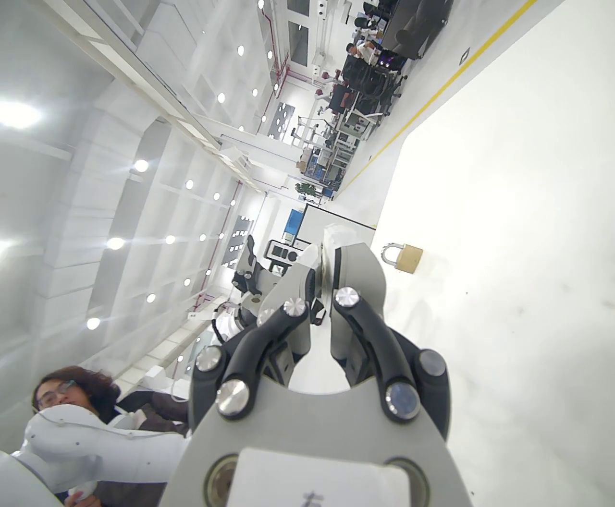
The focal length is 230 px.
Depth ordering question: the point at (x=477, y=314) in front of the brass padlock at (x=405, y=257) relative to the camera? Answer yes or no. Yes
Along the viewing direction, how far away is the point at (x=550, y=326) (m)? Its depth is about 0.154 meters.
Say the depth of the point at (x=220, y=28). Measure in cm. Somewhere near 386.0 centimeters.
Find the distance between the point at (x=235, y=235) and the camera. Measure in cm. Somewhere near 661.1 centimeters.
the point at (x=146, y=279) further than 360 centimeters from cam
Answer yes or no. Yes
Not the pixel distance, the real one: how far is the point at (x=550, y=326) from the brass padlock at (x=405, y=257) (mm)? I'd say 222 millimeters.
